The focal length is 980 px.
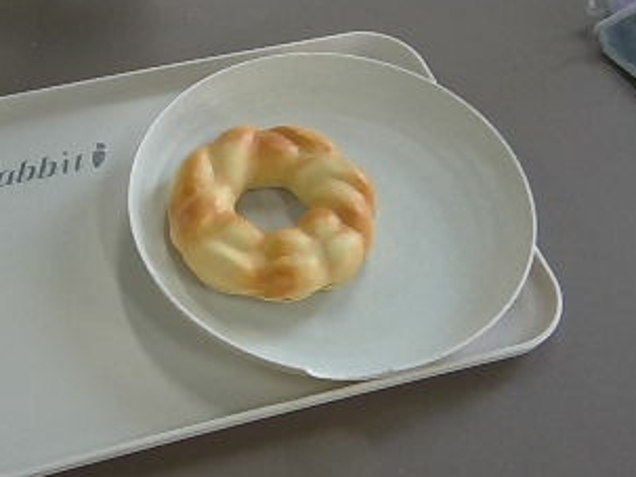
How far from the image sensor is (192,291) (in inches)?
18.28

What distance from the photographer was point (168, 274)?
0.465 meters

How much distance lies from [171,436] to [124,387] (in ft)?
0.114

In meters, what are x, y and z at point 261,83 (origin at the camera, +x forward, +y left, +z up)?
(0.537, 0.031, 0.086)

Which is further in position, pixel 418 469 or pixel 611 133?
pixel 611 133

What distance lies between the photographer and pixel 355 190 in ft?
1.590

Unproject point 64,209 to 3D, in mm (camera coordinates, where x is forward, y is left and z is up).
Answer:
(494, 131, 15)

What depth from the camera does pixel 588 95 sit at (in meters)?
0.583

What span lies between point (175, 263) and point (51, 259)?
2.50 inches

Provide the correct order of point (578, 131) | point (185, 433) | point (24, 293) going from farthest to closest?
point (578, 131), point (24, 293), point (185, 433)

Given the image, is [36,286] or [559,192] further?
[559,192]

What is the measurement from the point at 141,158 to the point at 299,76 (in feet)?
0.346

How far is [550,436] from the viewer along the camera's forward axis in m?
0.452

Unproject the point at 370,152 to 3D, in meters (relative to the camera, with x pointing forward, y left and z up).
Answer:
(0.532, -0.028, 0.046)

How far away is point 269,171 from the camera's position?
0.498m

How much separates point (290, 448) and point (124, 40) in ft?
0.896

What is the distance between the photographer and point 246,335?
0.456 meters

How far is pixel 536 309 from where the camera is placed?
48.6 cm

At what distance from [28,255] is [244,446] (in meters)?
0.146

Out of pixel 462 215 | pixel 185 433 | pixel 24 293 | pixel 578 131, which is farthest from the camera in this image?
pixel 578 131

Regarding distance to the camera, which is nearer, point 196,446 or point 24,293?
point 196,446

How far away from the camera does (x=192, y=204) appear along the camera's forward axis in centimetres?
46.8

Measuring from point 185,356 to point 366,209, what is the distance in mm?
113
